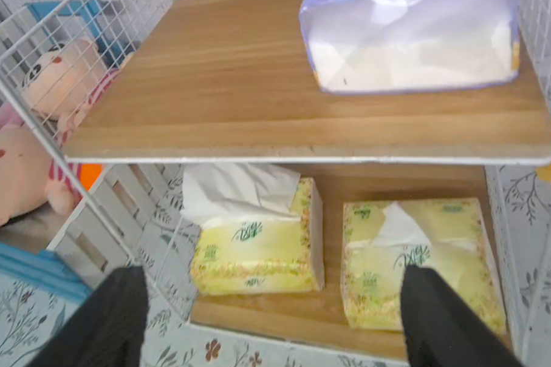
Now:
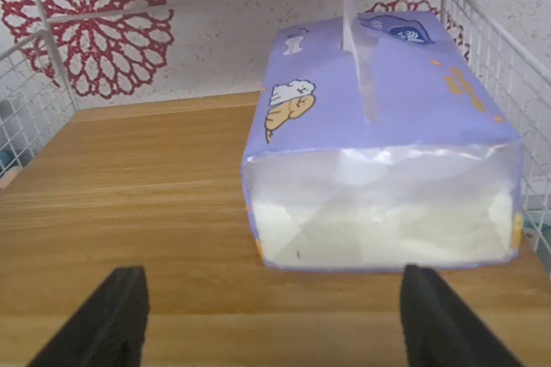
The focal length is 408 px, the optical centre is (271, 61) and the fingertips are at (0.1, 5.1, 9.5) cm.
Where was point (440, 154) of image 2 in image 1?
out of view
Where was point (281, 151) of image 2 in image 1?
[327, 0]
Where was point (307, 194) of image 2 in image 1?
[349, 34]
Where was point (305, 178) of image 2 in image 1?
[347, 21]
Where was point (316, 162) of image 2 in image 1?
[354, 9]
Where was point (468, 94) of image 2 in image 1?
out of view
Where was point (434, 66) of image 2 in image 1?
out of view
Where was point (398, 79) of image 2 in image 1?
out of view
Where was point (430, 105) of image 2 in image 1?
out of view
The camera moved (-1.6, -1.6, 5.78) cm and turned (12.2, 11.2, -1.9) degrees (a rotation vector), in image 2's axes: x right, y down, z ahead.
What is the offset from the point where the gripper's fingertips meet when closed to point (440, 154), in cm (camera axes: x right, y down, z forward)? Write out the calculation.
In image 1: out of view, so can't triangulate
Depth by eye ~ 14.1 cm
Right of the camera ~ 5.8 cm
Down from the camera ~ 3.0 cm
From the fingertips = (right, down, depth) - fingertips = (5.8, 3.0, 14.1) - (0.1, 5.1, 9.5) = (5.7, -2.1, 4.6) cm
Is that point where the fingertips would close? no
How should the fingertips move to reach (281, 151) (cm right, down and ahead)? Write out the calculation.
In image 1: (327, 0)
Lens distortion: small, but non-square pixels can throw off triangulation
Depth by eye ~ 15.2 cm
Right of the camera ~ 0.4 cm
Down from the camera ~ 3.1 cm
From the fingertips = (right, down, depth) - fingertips = (0.4, 3.1, 15.2) - (0.1, 5.1, 9.5) = (0.3, -2.0, 5.7) cm
Is that point where the fingertips would close? no
